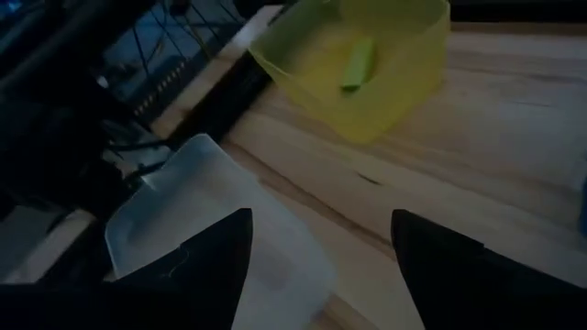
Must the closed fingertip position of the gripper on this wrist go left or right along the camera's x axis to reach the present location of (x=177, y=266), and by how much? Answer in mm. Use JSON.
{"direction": "left", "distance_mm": 35}

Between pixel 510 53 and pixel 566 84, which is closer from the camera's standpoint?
pixel 566 84

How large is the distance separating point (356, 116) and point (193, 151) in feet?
0.516

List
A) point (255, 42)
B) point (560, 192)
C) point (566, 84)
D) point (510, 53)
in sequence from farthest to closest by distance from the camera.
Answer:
1. point (255, 42)
2. point (510, 53)
3. point (566, 84)
4. point (560, 192)

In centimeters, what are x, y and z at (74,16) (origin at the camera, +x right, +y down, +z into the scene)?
(-40.9, -27.6, 54.5)

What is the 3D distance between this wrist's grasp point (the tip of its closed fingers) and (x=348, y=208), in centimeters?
14.0

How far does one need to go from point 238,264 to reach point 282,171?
21.4cm

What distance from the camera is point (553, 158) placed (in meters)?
0.198

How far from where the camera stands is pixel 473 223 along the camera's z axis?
19.8 centimetres

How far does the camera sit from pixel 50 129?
265mm

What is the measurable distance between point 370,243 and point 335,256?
28 mm

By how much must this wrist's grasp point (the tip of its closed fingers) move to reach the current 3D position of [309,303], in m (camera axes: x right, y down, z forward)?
(-0.001, 0.081, 0.106)

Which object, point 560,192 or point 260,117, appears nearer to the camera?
point 560,192

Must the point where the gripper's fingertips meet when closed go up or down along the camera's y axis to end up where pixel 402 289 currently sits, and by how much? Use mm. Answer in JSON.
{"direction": "down", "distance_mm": 63}

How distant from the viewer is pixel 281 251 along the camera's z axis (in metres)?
0.249

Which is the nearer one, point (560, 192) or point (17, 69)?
point (560, 192)

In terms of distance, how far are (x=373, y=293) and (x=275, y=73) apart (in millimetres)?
220

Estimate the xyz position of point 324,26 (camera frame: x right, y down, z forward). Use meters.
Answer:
(0.035, -0.174, 0.368)

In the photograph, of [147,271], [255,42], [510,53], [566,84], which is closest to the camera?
[147,271]

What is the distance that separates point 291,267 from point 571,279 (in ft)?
0.567

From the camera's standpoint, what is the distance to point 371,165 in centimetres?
25.8

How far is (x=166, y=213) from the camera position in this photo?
32.4cm

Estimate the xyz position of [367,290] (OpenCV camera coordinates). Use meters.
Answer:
(0.049, 0.085, 0.204)

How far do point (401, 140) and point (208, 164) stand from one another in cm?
18.6

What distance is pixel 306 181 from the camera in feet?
0.918

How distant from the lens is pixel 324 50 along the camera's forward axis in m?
0.369

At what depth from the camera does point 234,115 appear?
0.383 m
